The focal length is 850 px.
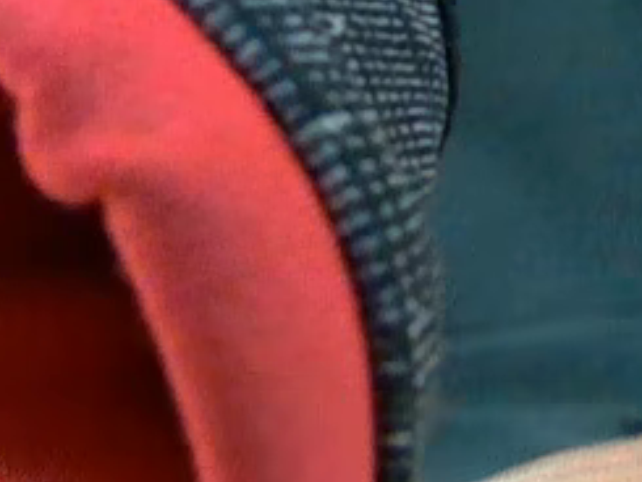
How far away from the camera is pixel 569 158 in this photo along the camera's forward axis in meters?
0.207

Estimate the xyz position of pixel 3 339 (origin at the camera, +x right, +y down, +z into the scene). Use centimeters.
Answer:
(-3.8, 1.2, 9.8)

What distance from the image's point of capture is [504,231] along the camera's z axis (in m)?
0.205

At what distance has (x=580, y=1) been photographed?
0.202m

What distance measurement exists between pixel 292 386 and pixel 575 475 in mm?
216

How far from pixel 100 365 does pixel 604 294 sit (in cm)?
15.2

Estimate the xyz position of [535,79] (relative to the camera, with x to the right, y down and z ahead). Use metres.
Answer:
(0.049, -0.037, 0.201)

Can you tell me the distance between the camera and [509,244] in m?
0.206

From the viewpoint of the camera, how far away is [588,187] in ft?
0.687

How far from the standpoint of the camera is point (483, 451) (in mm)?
230

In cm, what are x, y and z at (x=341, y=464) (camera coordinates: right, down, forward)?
(0.1, 1.5, 5.9)

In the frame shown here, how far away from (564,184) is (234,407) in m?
0.164

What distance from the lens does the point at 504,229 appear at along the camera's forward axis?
0.674 feet

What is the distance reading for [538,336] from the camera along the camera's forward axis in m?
0.215

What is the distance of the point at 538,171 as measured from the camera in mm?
205

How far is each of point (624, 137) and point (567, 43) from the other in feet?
0.090

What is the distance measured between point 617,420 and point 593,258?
51mm
